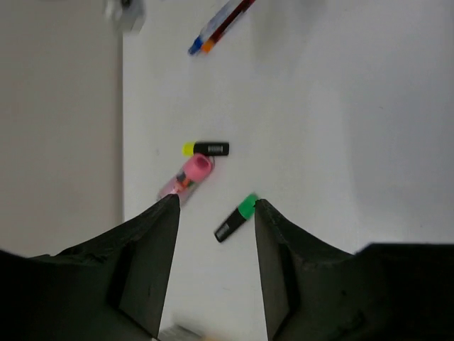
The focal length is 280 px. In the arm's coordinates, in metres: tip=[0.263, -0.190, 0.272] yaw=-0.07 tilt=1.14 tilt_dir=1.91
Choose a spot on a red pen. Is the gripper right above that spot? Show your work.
Red pen: at (229, 20)
Where the gripper would land: (361, 203)
Error right in the image ≈ -0.196 m
Error up in the image ≈ 0.315 m
Image right, in the arm's axes = (cos(yaw), sin(yaw)) = (cos(-0.07), sin(-0.07)) = (0.998, -0.070)
Image up, in the arm's axes = (-sin(yaw), cos(yaw)) = (0.070, 0.998)
Move = error right × image right + error up × image up = -0.196 × (0.998, -0.070) + 0.315 × (0.070, 0.998) = (-0.174, 0.328) m
New position = tip + move = (0.263, -0.190) + (-0.174, 0.328) = (0.089, 0.138) m
Distance to move = √((-0.174)² + 0.328²) = 0.371 m
Lined up (within 0.02 m)? 0.371 ≥ 0.02, so no
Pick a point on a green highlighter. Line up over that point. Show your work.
Green highlighter: at (243, 212)
Where the gripper would land: (361, 203)
Error right in the image ≈ -0.169 m
Error up in the image ≈ -0.016 m
Image right, in the arm's axes = (cos(yaw), sin(yaw)) = (cos(-0.07), sin(-0.07)) = (0.998, -0.070)
Image up, in the arm's axes = (-sin(yaw), cos(yaw)) = (0.070, 0.998)
Move = error right × image right + error up × image up = -0.169 × (0.998, -0.070) + (-0.016) × (0.070, 0.998) = (-0.170, -0.004) m
New position = tip + move = (0.263, -0.190) + (-0.170, -0.004) = (0.093, -0.194) m
Distance to move = √((-0.170)² + (-0.004)²) = 0.170 m
Lined up before moving (within 0.02 m)? 0.170 ≥ 0.02, so no
